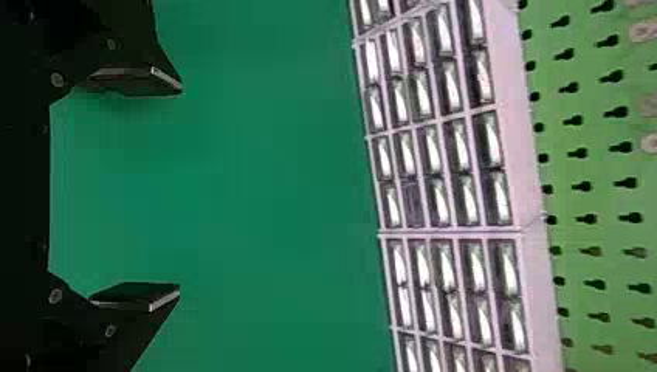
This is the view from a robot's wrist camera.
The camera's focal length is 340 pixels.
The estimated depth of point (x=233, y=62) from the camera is 0.44 meters.
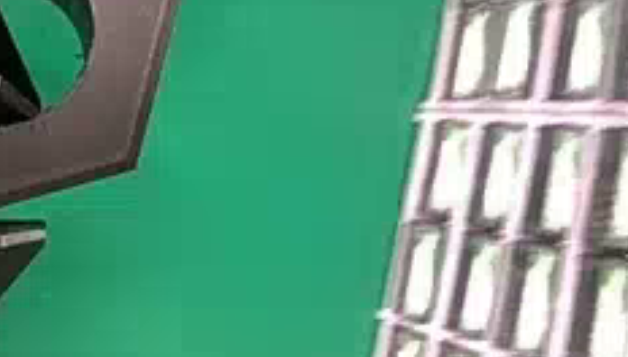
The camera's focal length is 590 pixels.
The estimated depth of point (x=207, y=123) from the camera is 0.36 meters.
